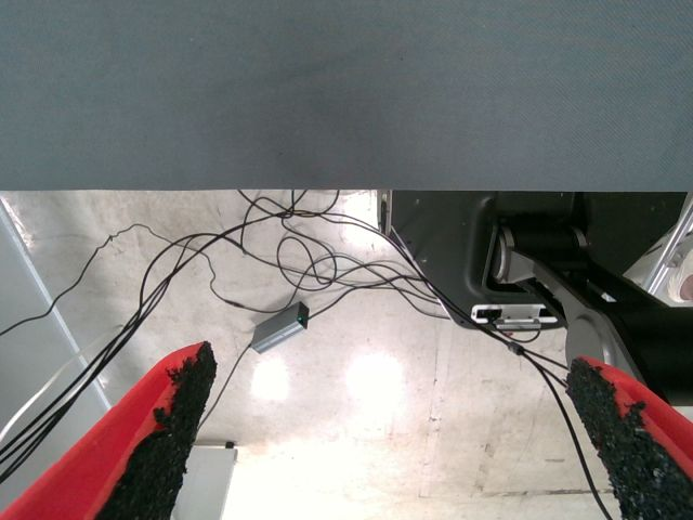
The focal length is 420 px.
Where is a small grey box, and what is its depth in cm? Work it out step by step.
Location: (279, 327)
Endpoints: (249, 344), (308, 311)
Size in the image = √((308 - 249)² + (344 - 311)²) = 68 px
Actual size ≈ 22.8 cm
Depth = focal length × actual size / size in the image = 420 × 22.8 / 68 = 140.8 cm
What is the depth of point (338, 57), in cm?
18.4
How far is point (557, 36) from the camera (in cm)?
17.9
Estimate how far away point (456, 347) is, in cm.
155.8
